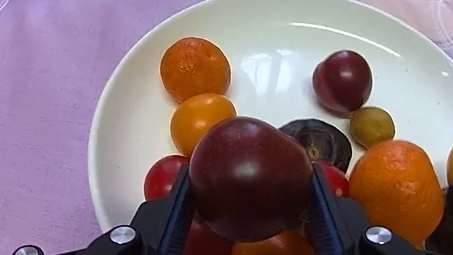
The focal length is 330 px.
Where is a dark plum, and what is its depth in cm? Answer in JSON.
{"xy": [252, 177], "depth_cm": 9.1}
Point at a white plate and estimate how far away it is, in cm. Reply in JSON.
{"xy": [415, 83], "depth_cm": 23.1}
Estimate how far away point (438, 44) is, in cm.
28.3
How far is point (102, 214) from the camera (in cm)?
13.0
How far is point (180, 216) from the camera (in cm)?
9.3
